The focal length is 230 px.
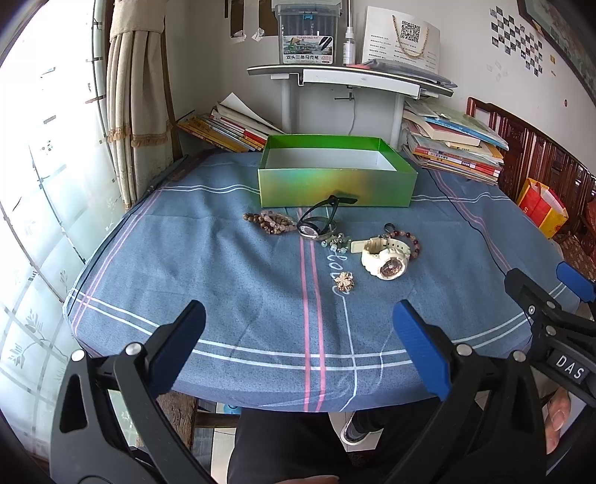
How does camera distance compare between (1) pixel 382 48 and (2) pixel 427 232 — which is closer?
(2) pixel 427 232

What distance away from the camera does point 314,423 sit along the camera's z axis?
0.269 metres

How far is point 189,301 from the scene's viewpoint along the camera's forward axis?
247mm

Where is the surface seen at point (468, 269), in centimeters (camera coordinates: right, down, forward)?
(26.1, 5.1, 27.7)

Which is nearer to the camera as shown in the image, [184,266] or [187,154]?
[184,266]

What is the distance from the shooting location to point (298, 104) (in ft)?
2.132

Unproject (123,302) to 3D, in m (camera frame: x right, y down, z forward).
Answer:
(-0.235, 0.089, 0.235)

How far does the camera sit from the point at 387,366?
0.188 metres

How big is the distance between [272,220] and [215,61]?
60.9 cm

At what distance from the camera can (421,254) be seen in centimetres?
30.6

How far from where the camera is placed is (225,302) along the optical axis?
0.817 ft

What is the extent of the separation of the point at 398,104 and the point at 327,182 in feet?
1.496

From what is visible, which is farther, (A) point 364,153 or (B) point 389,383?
(A) point 364,153

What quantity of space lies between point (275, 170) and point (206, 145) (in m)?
0.418

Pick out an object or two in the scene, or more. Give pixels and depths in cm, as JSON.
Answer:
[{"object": "box", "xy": [337, 186], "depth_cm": 36.9}]

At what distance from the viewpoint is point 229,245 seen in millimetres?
320

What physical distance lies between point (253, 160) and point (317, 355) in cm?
47.8

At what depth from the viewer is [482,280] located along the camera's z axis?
259 millimetres
